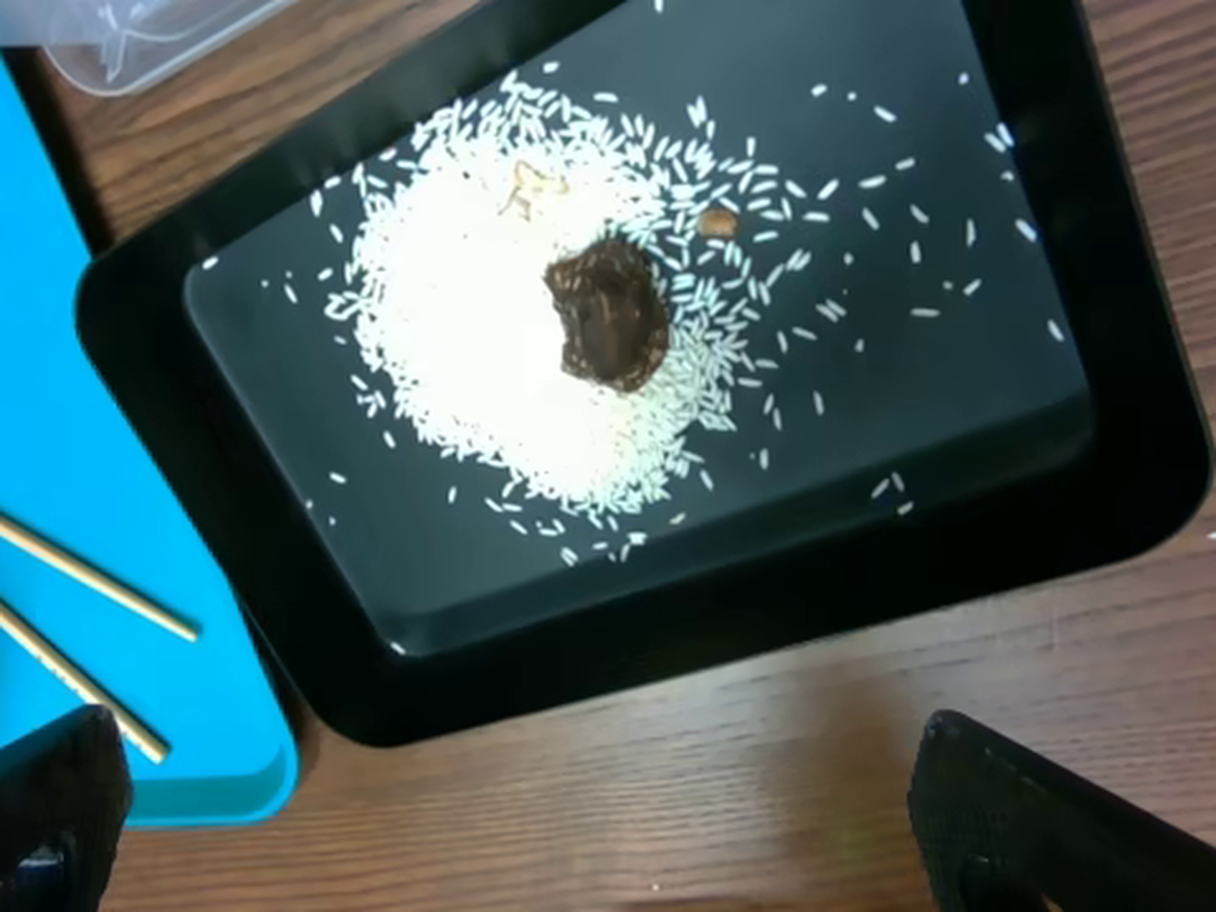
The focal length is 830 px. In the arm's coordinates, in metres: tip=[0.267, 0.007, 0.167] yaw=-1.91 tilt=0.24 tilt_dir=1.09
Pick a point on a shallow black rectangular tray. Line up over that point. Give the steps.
Shallow black rectangular tray: at (979, 482)
Spot straight below the gripper: (651, 367)
Error right in the picture ≈ 0.097 m
Error up in the picture ≈ -0.032 m
Picture right, in the arm's axes = (cos(yaw), sin(yaw)) = (cos(-1.91), sin(-1.91)) = (-0.333, -0.943)
Picture up, in the arm's axes = (-sin(yaw), cos(yaw)) = (0.943, -0.333)
Move = error right × picture right + error up × picture up = 0.097 × (-0.333, -0.943) + (-0.032) × (0.943, -0.333) = (-0.062, -0.081) m
Goal = tip + move = (0.267, 0.007) + (-0.062, -0.081) = (0.205, -0.074) m
Length of the move = √((-0.062)² + (-0.081)²) = 0.102 m
Lined up before moving (within 0.02 m)? 0.102 ≥ 0.02, so no
